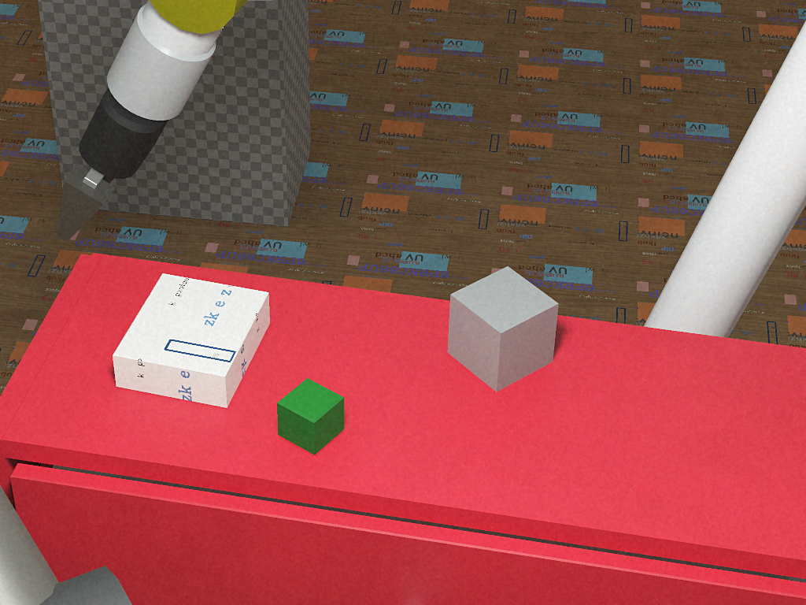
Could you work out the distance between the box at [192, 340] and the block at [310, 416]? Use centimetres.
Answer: 10.2 centimeters
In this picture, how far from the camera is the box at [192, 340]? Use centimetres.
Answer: 101.3 centimeters
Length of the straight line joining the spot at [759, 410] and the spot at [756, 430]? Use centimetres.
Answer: 1.8 centimeters
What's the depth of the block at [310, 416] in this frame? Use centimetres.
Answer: 96.0 centimeters
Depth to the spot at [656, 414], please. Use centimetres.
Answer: 101.0 centimeters
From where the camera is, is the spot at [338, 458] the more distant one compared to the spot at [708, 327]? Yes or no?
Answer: no
